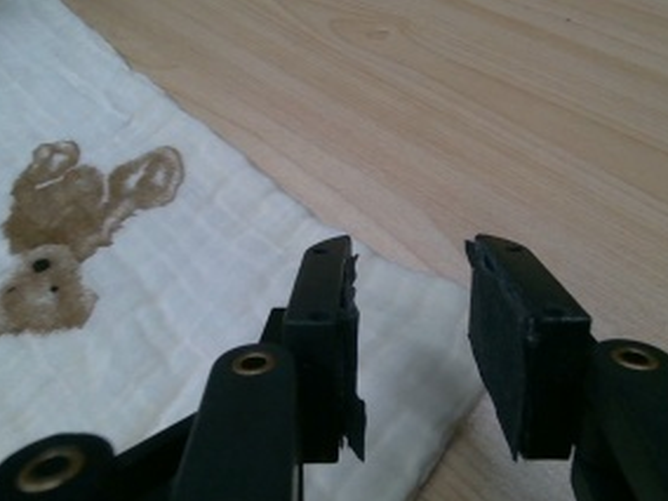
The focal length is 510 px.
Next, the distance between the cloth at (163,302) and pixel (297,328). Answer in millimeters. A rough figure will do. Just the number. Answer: 93
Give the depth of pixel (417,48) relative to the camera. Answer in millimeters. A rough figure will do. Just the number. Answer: 204
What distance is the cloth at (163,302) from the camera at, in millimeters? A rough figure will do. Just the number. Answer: 155
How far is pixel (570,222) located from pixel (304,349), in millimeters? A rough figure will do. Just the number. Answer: 111
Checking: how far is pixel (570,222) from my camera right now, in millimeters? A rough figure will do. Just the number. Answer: 151
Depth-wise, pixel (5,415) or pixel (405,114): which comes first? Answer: pixel (5,415)
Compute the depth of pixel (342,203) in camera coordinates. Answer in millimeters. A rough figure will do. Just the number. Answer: 166
